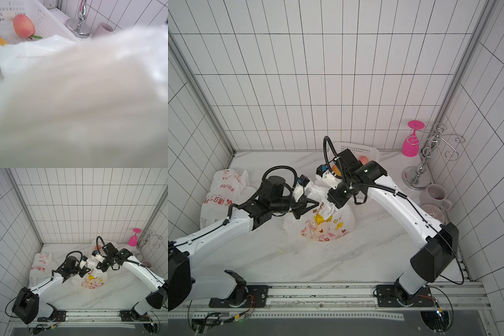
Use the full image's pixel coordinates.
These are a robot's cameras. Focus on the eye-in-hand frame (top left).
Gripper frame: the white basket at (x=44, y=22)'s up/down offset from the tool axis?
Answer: up 0.125 metres
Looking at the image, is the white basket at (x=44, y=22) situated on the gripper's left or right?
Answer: left
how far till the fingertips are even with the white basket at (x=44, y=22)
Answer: about 0.366 metres
